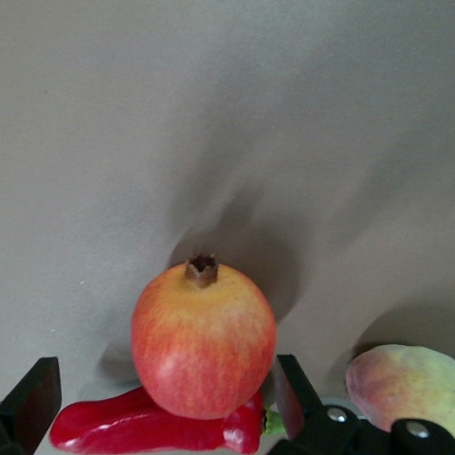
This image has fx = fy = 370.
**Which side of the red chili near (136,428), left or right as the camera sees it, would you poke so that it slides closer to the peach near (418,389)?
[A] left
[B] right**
[A] left

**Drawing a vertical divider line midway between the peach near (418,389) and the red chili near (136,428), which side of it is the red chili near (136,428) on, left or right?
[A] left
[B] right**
[A] left

